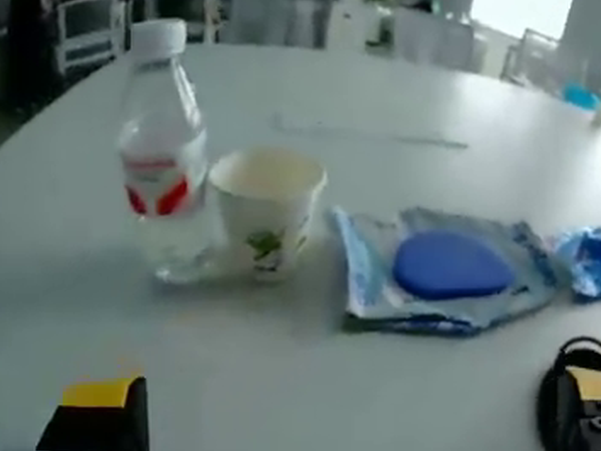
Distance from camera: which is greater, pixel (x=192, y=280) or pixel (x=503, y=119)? pixel (x=503, y=119)
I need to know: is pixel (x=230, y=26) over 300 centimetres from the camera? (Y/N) N
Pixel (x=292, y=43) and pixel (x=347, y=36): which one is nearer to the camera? pixel (x=292, y=43)
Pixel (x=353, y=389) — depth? about 19.9 centimetres
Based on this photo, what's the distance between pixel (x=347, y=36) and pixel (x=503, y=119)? about 254.7 centimetres
